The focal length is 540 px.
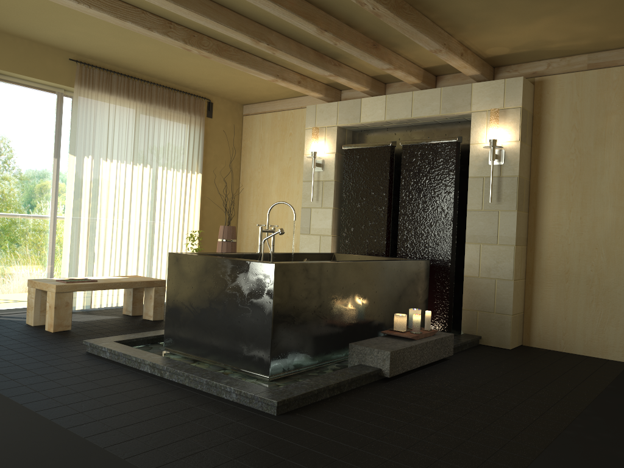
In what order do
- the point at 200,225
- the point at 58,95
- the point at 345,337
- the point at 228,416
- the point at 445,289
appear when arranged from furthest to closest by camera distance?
1. the point at 200,225
2. the point at 58,95
3. the point at 445,289
4. the point at 345,337
5. the point at 228,416

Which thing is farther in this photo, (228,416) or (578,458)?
(228,416)

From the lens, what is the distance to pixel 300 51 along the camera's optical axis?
489 cm

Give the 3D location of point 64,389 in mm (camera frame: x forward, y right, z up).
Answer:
(3044, -1396, -920)

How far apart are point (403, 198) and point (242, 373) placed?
2738 mm

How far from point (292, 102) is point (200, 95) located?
1173 millimetres

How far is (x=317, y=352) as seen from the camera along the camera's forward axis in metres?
3.71

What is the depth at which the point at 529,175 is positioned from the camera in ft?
16.5

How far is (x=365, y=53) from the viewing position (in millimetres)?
4658

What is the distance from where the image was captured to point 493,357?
444 cm

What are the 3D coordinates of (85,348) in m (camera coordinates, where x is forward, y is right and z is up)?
(4.04, -1.70, -0.92)

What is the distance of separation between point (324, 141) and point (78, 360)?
356 cm

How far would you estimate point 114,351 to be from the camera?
3688mm

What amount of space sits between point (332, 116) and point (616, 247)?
10.3ft

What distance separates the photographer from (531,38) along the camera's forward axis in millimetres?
4499

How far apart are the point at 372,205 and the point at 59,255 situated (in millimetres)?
3353

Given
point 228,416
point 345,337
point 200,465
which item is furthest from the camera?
point 345,337

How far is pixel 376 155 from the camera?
226 inches

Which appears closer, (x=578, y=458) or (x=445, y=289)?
(x=578, y=458)

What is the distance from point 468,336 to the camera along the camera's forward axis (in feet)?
16.1

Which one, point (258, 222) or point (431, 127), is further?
point (258, 222)

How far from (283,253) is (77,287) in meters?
1.81

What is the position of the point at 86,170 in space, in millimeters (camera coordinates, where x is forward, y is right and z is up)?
(5672, -2364, 576)
